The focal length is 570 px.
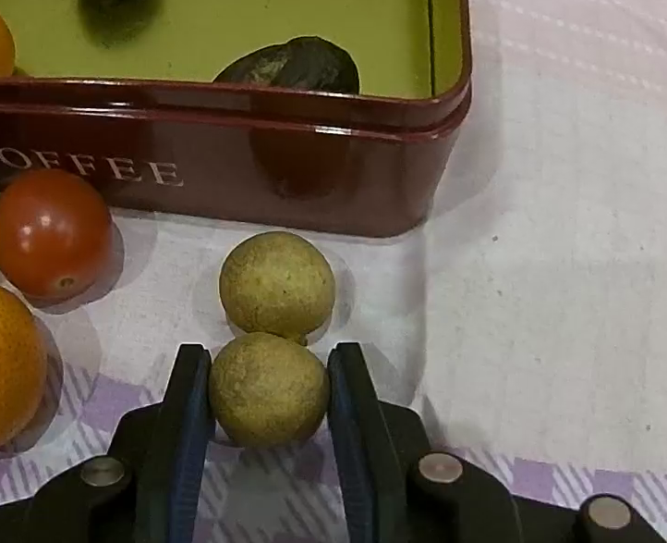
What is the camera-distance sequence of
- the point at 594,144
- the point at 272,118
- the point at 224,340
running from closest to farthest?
the point at 272,118 < the point at 224,340 < the point at 594,144

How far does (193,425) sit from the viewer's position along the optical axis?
9.5cm

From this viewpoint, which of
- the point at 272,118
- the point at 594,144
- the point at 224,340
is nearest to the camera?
the point at 272,118

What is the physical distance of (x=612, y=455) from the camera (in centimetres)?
12.5

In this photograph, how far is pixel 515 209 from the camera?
149mm

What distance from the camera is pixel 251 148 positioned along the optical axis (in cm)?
11.4

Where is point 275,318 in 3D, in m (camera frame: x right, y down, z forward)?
(-0.012, 0.010, 0.119)

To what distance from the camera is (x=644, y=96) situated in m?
0.169

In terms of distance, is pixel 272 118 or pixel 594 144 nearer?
pixel 272 118

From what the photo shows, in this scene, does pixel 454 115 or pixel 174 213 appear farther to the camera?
pixel 174 213

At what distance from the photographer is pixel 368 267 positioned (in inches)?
5.51

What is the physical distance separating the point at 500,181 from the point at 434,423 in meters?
0.068

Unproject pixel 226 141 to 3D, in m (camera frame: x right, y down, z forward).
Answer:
(-0.021, -0.026, 0.112)

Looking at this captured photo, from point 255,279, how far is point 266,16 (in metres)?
0.101

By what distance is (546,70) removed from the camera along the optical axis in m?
0.169

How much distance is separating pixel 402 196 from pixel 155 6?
0.377 ft

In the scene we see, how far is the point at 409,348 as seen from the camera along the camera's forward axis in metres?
0.132

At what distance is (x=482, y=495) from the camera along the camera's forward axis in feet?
0.251

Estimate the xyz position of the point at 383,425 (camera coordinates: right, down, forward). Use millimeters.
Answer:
(9, 26, 94)

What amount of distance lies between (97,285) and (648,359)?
0.475 feet

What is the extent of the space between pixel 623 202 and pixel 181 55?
0.466ft

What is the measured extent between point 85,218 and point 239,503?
72 millimetres

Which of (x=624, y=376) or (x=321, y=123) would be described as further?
(x=624, y=376)
